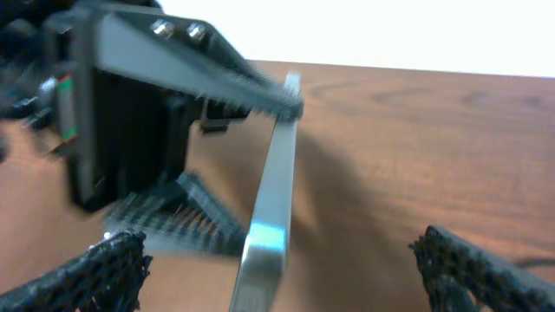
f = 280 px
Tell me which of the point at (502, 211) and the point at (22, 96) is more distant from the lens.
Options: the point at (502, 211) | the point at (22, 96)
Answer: the point at (502, 211)
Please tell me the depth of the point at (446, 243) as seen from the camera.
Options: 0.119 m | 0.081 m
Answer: 0.081 m
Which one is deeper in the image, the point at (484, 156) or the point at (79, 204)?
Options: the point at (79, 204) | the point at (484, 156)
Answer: the point at (484, 156)
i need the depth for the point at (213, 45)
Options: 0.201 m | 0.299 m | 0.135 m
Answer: 0.135 m
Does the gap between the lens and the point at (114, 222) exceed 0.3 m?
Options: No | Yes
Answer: No
